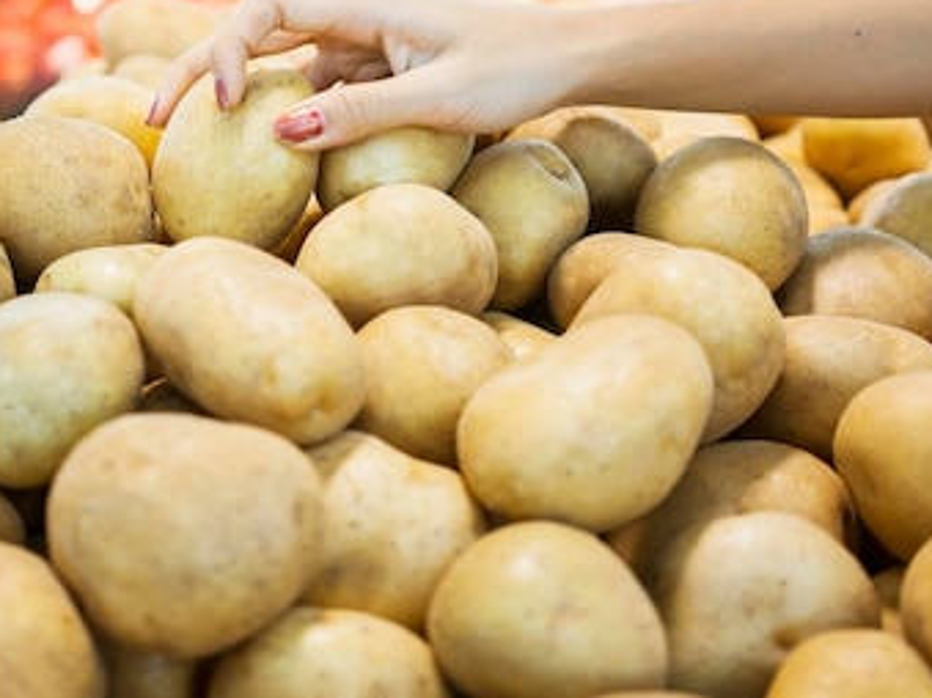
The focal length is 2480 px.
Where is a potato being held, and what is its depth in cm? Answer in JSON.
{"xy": [235, 163], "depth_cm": 94.0}
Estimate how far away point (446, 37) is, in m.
0.960
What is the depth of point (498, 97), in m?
0.953
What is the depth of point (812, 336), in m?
0.910
